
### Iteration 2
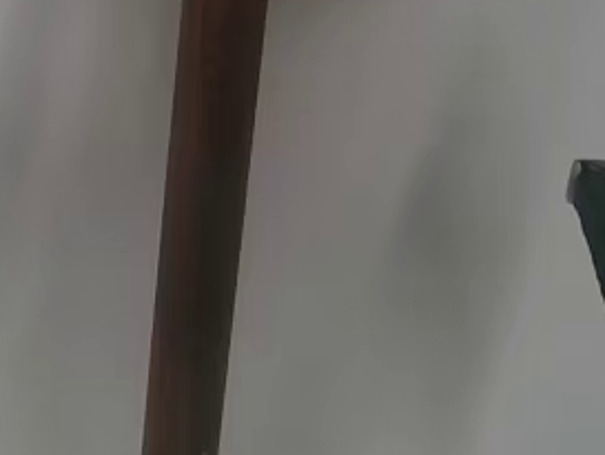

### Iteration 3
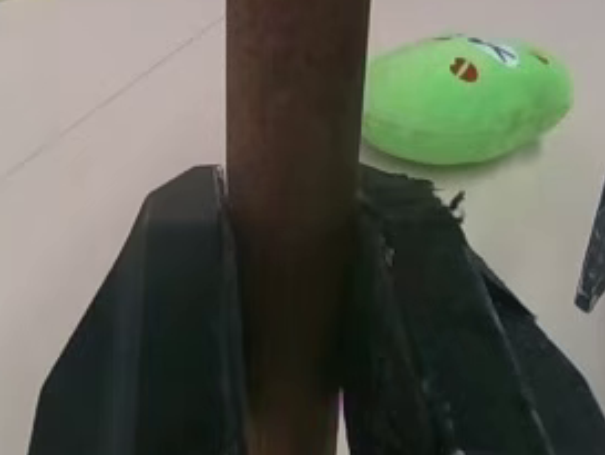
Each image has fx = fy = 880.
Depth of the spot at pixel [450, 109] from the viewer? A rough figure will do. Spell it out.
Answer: thirty-six centimetres
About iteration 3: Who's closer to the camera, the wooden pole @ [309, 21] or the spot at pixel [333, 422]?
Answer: the wooden pole @ [309, 21]
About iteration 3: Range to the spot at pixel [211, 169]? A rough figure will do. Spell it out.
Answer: nine centimetres
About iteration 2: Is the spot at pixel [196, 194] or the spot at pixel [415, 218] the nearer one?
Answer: the spot at pixel [196, 194]
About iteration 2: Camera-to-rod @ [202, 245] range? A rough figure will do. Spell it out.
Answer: twelve centimetres
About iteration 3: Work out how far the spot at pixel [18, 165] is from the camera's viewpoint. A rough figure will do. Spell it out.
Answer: thirty-five centimetres
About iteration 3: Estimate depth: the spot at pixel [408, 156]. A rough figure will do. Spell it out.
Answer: thirty-seven centimetres
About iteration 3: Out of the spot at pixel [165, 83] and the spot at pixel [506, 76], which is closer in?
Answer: the spot at pixel [506, 76]
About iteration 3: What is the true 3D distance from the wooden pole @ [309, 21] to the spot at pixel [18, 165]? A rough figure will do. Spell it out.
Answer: thirty-one centimetres
